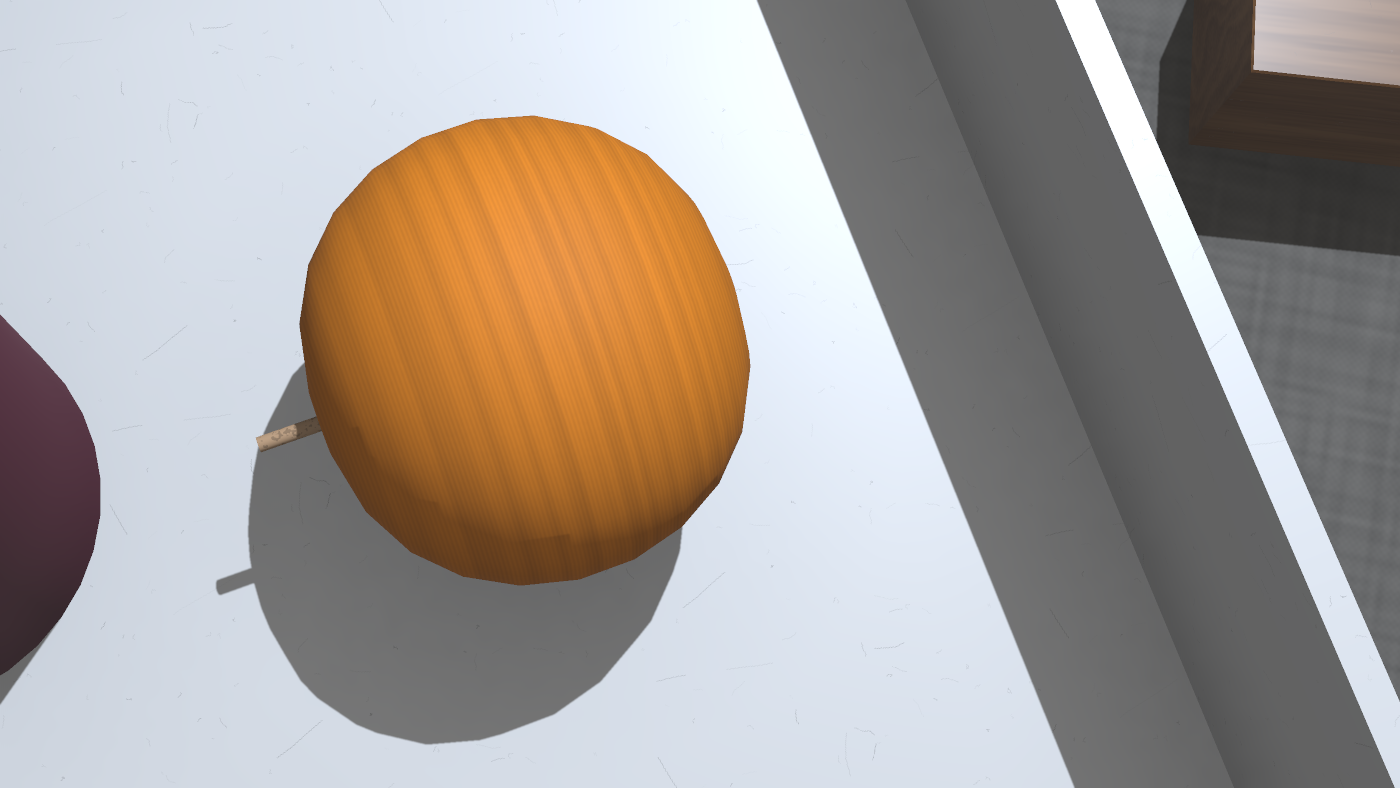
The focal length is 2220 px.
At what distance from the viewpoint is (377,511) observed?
1.125 feet

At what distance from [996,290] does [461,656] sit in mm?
116

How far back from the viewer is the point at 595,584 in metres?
0.388

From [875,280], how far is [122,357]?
0.441 ft

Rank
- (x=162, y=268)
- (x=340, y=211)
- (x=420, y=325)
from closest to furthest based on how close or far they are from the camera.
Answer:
(x=420, y=325), (x=340, y=211), (x=162, y=268)

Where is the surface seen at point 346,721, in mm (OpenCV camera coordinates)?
(-60, 56, 380)

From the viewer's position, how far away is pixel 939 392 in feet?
1.310

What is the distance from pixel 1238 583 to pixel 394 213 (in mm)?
143

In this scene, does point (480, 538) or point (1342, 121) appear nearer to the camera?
point (480, 538)

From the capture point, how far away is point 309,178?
0.400 metres

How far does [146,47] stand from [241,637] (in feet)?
0.358

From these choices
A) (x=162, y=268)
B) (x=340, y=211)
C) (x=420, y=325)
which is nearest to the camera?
(x=420, y=325)

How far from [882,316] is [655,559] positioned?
0.198ft

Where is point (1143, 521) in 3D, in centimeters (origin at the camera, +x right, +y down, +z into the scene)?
(7.7, 2.2, 38.5)

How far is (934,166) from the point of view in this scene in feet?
1.340

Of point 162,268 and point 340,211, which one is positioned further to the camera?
point 162,268

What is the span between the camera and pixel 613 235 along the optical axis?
328 mm

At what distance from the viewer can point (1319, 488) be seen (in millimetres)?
403

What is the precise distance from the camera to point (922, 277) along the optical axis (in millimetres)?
404

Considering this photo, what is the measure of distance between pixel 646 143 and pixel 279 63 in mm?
68

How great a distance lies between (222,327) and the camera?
1.290ft

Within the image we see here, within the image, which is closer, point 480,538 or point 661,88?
point 480,538

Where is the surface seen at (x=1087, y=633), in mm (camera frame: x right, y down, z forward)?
(68, 42, 392)
